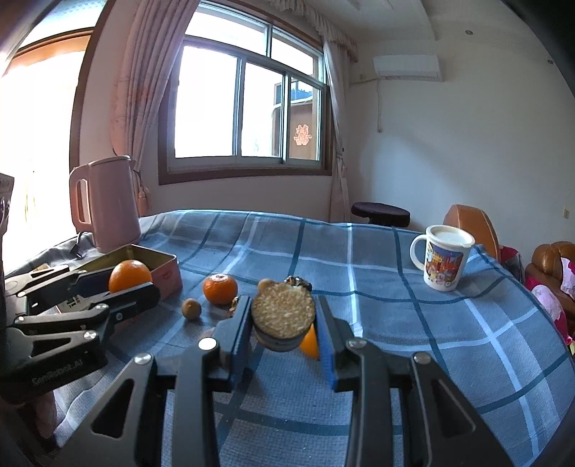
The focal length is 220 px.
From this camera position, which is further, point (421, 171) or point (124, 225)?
point (421, 171)

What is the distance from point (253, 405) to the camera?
0.15 metres

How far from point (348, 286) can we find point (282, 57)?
230.7cm

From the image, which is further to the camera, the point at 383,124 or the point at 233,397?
the point at 383,124

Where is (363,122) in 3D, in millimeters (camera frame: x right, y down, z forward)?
(1004, -1487, 2217)

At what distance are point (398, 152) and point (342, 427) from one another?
2618 millimetres

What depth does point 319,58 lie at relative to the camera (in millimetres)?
1872

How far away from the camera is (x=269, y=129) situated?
5.783 ft

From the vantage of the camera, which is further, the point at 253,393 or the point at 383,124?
the point at 383,124

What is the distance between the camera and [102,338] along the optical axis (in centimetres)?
7.5

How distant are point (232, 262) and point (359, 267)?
0.23 m

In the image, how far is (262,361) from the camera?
0.20 meters

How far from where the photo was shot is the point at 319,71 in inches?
76.74

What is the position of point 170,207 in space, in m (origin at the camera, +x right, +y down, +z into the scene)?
(-0.673, -0.238, 1.213)

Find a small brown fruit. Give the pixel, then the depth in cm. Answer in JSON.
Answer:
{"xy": [190, 309], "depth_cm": 24.1}

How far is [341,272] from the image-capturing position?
0.38 meters

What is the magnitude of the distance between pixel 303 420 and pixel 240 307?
118 mm

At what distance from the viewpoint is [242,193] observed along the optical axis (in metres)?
1.61
